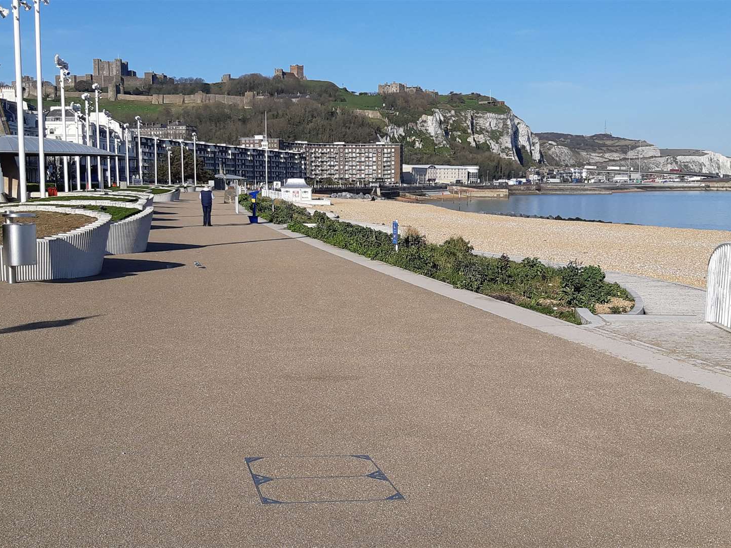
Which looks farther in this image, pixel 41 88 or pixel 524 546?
pixel 41 88

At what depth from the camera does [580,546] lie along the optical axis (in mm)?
3958

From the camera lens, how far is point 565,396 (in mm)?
6623

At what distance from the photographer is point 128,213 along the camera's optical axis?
1946cm

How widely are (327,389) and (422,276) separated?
27.1ft

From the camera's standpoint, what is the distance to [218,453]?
16.8ft

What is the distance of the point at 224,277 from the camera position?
14.2m

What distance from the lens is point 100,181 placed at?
58.1m

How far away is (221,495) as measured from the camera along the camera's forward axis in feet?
14.6

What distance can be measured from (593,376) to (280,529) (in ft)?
13.4

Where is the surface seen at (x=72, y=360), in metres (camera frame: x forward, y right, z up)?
(7.59, -2.73, -0.80)

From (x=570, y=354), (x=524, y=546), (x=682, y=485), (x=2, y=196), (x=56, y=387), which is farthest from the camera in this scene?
(x=2, y=196)

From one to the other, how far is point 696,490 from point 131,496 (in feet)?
10.4

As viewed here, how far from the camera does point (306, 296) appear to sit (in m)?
12.1

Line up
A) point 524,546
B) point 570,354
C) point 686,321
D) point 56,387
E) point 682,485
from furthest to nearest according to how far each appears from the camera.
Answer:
1. point 686,321
2. point 570,354
3. point 56,387
4. point 682,485
5. point 524,546

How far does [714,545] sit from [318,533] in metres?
1.94

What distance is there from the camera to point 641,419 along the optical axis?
6.03 m

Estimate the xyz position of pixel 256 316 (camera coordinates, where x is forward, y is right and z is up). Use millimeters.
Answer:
(10220, -1363, -537)

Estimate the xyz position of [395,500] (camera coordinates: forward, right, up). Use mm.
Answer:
(4469, 163, -1241)

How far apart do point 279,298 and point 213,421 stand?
6.07 meters

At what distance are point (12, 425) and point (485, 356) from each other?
4.39 m

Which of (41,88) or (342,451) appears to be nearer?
(342,451)

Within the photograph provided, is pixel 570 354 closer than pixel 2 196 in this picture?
Yes
